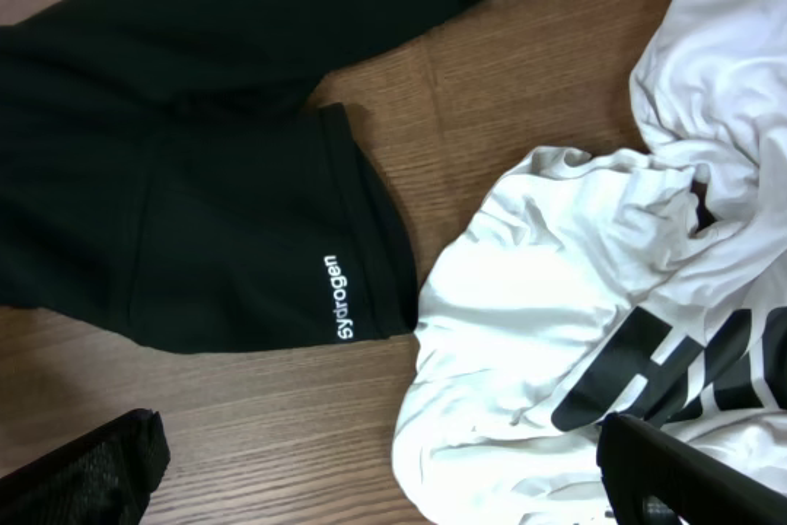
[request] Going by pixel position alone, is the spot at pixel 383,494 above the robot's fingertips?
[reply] No.
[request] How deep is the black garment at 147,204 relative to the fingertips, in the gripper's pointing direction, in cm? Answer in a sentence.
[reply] Measured along the approach axis, the fingertips are short of the black garment at 147,204 by 21.1 centimeters.
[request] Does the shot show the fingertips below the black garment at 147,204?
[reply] Yes.
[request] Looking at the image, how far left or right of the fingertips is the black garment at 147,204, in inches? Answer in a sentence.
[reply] The left/right displacement of the black garment at 147,204 relative to the tool tip is 5.8 inches left.
